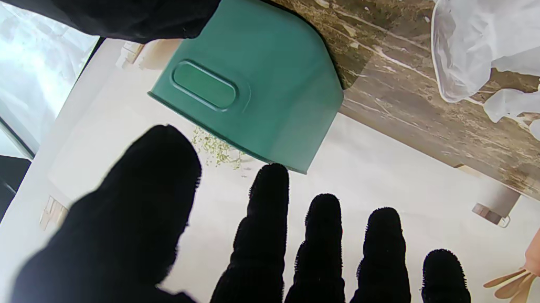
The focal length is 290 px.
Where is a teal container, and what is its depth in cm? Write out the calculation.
Location: (248, 79)
Edges: (223, 140), (294, 15)
Size in pixels = √((294 − 223)² + (140 − 15)²) = 144 px
Actual size ≈ 14.2 cm
Depth = focal length × actual size / size in pixels = 290 × 14.2 / 144 = 28.6 cm
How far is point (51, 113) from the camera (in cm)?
159.0
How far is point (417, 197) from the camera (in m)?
0.570
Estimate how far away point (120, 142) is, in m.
0.880
